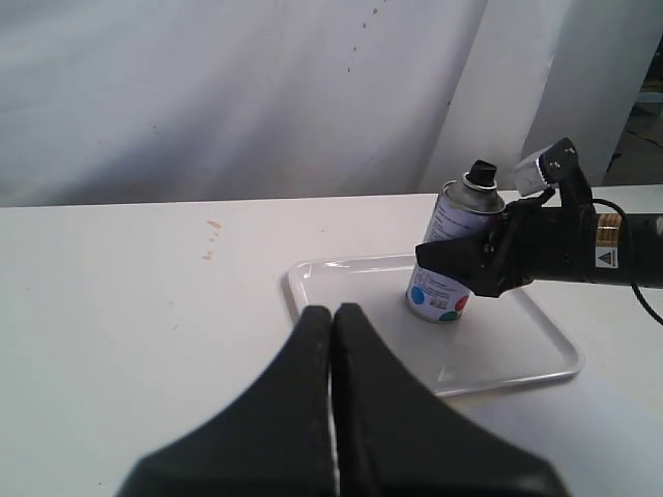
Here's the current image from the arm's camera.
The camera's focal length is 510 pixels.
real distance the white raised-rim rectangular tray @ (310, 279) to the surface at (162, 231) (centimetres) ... 20.1
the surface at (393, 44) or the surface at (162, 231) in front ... surface at (162, 231)
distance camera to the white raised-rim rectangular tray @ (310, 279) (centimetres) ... 59.4
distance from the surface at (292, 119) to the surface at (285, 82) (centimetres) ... 6.3
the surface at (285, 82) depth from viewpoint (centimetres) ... 81.2
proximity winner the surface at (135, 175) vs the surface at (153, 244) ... surface at (153, 244)
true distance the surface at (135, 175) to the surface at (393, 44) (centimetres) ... 46.3
